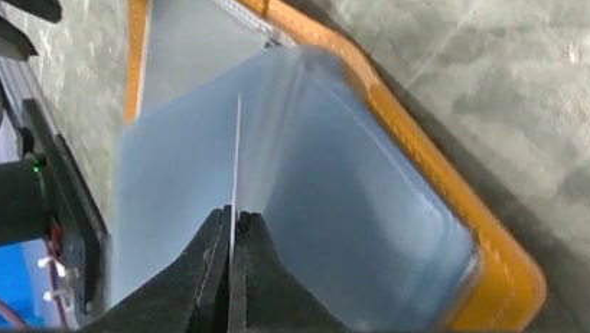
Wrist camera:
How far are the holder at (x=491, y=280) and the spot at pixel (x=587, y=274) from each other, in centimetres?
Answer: About 1.6 cm, straight-line.
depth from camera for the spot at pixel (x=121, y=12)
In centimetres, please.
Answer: I'd say 29.7 cm.
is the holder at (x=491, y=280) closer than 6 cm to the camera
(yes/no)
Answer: No.
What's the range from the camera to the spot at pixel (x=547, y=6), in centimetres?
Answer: Approximately 10.8 cm.
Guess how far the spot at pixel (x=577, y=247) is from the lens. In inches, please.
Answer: The spot at pixel (x=577, y=247) sits about 4.4 in away.
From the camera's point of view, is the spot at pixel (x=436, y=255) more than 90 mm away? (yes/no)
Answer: Yes.
